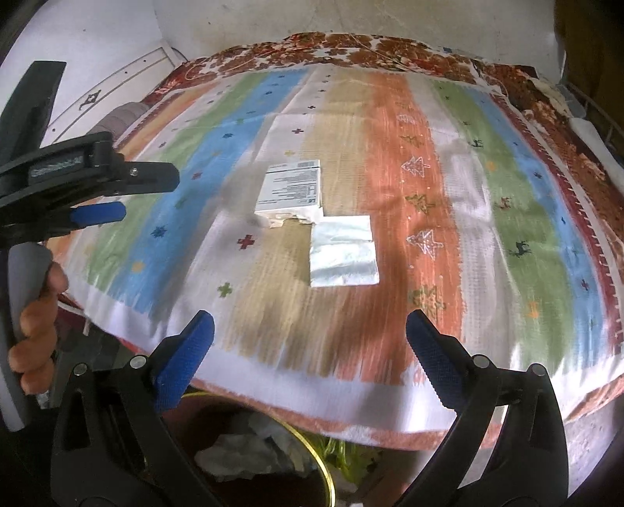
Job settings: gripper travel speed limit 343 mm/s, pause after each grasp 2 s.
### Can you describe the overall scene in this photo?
A small white printed box and a flat silvery-white packet lie on a colourful striped cloth. Black gripper parts with blue pads reach in from the bottom, and a hand holds a dark device at the left. A round container with crumpled material inside sits below the edge of the cloth.

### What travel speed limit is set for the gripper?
The gripper's travel speed limit is 343 mm/s.

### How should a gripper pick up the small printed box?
Grip it gently by opposite sides so that the thin walls aren't crushed.

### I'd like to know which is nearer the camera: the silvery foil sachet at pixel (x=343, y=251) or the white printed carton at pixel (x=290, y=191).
The silvery foil sachet

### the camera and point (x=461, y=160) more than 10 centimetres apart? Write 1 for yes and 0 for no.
1

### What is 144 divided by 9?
It's 16

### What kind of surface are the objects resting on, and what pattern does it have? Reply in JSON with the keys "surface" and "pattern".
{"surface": "cloth", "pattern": "multicoloured stripes with small printed motifs"}

